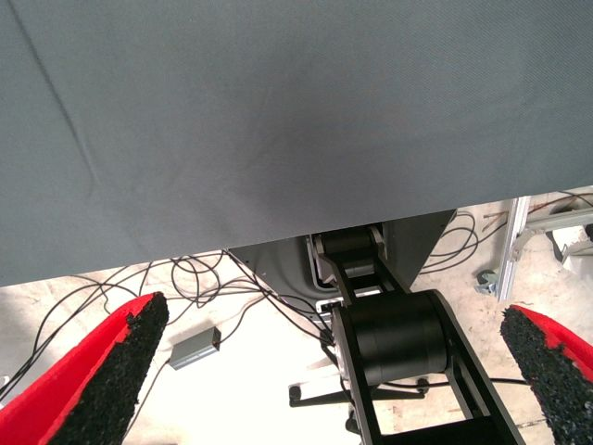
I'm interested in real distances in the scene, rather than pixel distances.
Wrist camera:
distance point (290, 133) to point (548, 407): 17.8 centimeters
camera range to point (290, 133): 21.6 centimeters
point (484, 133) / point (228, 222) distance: 17.6 centimeters
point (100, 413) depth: 6.6 centimeters
